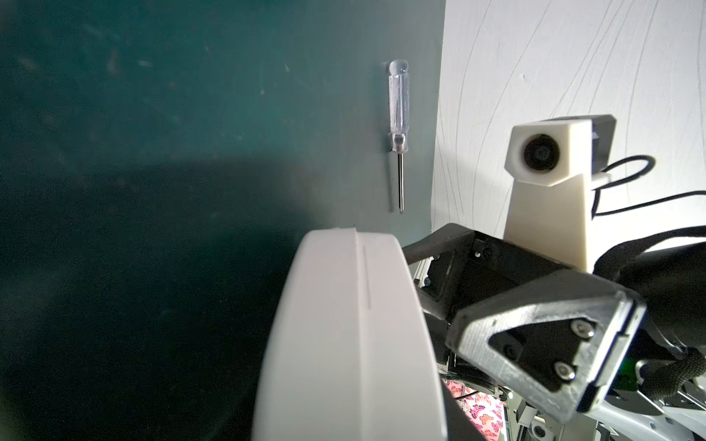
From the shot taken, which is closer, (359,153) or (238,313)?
(238,313)

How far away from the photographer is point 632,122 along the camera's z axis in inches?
17.30

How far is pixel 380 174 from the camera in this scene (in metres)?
0.215

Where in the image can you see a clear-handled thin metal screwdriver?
(398, 110)

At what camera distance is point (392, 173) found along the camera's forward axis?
0.251 meters

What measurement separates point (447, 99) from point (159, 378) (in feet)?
2.003

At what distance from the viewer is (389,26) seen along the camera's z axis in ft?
0.637

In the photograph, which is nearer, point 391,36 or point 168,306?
point 168,306

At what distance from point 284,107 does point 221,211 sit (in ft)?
0.147

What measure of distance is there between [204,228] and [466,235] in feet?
0.538

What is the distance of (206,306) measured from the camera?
0.249 ft

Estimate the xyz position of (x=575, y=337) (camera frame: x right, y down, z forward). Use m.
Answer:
(0.105, 0.054, 0.114)

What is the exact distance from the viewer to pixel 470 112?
535 millimetres

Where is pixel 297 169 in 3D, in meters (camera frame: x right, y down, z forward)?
(-0.023, -0.019, 0.109)

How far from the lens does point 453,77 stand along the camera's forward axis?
52.6 centimetres

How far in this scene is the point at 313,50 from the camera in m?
0.109

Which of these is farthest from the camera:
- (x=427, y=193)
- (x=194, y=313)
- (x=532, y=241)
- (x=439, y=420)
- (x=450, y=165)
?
(x=450, y=165)

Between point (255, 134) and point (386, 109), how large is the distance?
0.156 meters
